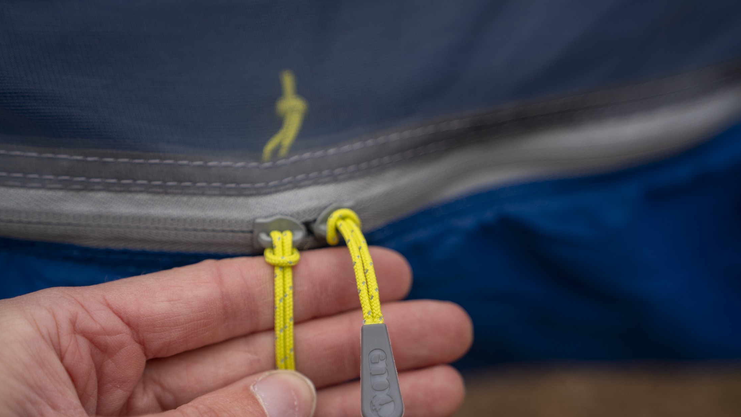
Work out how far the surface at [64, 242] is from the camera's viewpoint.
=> Roughly 16.7 cm.
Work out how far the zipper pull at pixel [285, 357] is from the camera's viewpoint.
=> Roughly 18.1 cm.
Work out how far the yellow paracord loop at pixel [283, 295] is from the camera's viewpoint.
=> Roughly 17.7 cm.
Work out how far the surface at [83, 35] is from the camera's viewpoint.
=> Roughly 14.8 cm.
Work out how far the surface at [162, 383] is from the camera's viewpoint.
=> Roughly 17.9 cm.
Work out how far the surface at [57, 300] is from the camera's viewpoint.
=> Roughly 15.4 cm.
